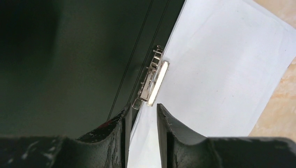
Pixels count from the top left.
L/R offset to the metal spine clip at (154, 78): right: 0.5 inches
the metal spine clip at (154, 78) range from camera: 8.8 inches
